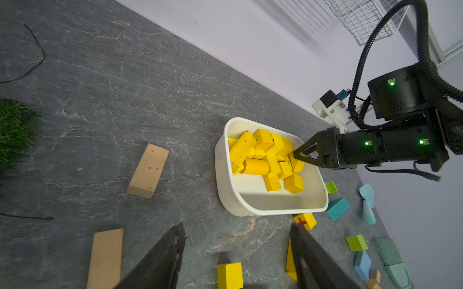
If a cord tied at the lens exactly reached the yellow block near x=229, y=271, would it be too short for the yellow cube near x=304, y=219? Yes
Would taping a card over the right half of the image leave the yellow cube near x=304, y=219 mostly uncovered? No
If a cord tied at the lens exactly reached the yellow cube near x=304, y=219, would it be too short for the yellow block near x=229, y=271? No
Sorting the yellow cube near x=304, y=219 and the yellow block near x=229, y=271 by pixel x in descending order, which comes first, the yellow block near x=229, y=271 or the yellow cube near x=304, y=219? The yellow cube
